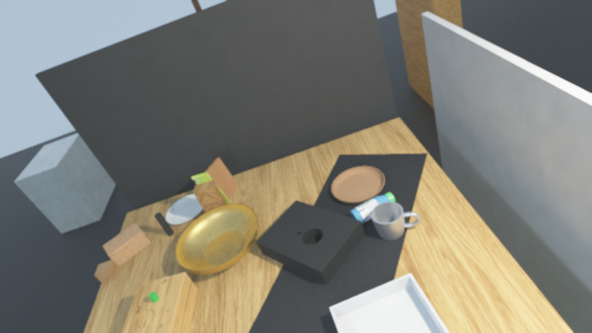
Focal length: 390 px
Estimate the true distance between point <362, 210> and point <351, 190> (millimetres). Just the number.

138

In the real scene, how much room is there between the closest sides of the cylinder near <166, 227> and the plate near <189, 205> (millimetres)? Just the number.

19

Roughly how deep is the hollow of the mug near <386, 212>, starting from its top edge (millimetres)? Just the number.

57

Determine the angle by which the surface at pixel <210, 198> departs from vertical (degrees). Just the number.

0

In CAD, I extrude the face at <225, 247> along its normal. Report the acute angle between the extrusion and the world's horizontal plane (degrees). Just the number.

90

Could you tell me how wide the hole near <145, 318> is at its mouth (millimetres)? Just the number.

46

